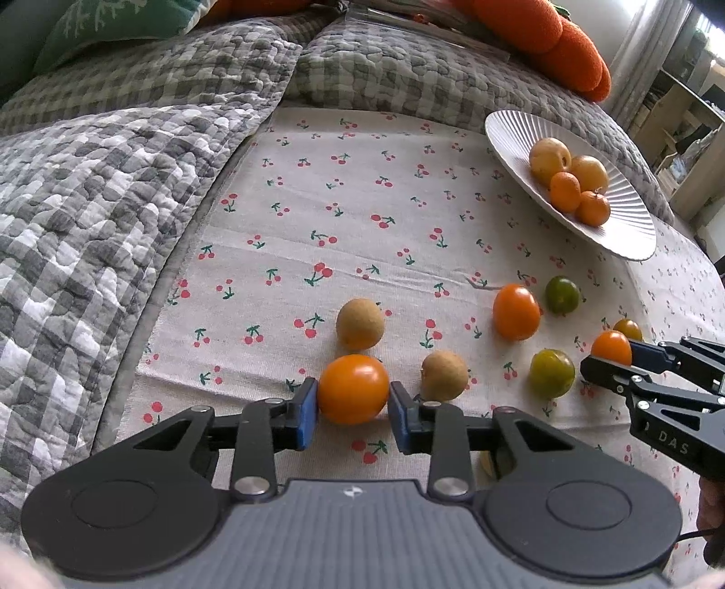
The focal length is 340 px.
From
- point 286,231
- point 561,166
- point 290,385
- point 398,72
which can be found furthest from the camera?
point 398,72

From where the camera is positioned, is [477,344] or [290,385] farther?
[477,344]

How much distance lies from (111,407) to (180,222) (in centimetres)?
11.6

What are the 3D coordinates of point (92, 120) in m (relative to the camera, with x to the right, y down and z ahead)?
(-0.217, -0.158, 0.184)

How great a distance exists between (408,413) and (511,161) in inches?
10.40

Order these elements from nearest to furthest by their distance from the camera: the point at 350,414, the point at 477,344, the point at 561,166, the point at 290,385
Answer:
the point at 350,414
the point at 290,385
the point at 477,344
the point at 561,166

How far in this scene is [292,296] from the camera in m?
0.196

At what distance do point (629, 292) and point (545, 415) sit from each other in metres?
0.182

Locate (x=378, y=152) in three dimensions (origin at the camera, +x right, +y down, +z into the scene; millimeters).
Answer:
(23, -139, 275)

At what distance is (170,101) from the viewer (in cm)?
24.6

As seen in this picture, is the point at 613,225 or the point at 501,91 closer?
the point at 613,225

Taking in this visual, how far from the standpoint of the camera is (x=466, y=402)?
17.6cm

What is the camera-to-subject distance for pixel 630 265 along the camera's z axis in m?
0.263

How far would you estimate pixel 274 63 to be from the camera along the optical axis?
0.256 m

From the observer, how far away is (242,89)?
0.251 meters

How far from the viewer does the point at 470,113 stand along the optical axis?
1.011 feet

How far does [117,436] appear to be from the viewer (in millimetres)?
137

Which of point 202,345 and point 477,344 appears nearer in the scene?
point 202,345

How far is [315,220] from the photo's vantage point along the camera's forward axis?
22.8 centimetres

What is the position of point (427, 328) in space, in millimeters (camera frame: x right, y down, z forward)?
(45, 11, 197)

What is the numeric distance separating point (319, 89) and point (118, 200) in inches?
9.17

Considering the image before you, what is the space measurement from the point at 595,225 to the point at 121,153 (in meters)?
0.396

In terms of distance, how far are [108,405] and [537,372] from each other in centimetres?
24.4
